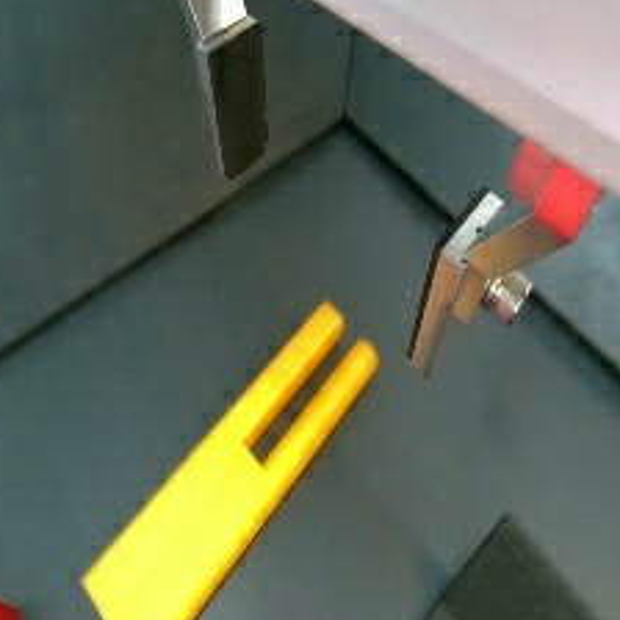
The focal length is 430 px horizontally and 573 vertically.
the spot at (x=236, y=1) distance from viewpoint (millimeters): 149
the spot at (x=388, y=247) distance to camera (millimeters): 284
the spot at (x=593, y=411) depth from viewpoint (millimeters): 242
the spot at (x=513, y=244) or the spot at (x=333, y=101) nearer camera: spot at (x=513, y=244)
